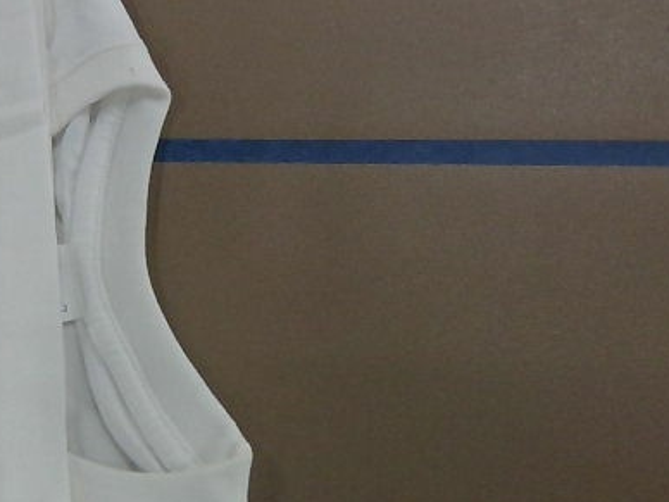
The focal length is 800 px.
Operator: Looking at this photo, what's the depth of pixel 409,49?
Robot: 318 mm
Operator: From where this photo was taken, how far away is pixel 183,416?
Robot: 280 mm
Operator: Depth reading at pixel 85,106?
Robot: 319 mm
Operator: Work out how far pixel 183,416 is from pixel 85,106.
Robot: 132 mm
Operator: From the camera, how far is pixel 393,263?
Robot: 292 mm
